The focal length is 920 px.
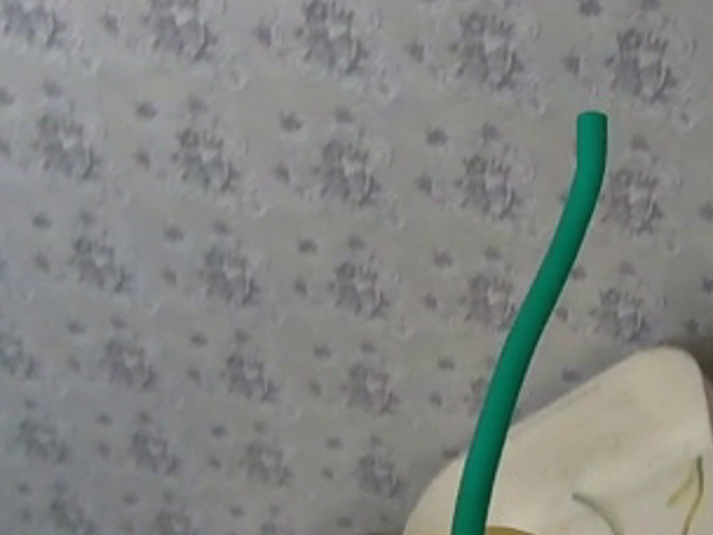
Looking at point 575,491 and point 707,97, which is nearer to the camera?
point 707,97

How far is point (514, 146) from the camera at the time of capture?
1.755ft

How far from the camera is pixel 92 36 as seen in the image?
53.5cm

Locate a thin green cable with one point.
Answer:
(528, 350)

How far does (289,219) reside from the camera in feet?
1.92

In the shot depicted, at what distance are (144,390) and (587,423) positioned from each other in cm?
32.0

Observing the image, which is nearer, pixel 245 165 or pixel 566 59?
pixel 566 59

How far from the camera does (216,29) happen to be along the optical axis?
521mm

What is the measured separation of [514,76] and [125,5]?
0.727ft

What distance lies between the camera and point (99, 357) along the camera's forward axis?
67.6 centimetres

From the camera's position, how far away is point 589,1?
0.48m

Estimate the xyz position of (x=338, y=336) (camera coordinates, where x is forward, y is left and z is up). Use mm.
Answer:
(634, 11, -47)

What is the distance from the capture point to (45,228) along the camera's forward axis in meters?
0.62

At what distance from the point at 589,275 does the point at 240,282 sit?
0.23m

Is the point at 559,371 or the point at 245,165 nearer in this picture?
the point at 245,165

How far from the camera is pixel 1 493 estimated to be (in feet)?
2.55

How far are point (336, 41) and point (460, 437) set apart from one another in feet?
1.02

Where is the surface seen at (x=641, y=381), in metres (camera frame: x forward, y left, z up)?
(0.591, -0.188, -0.075)
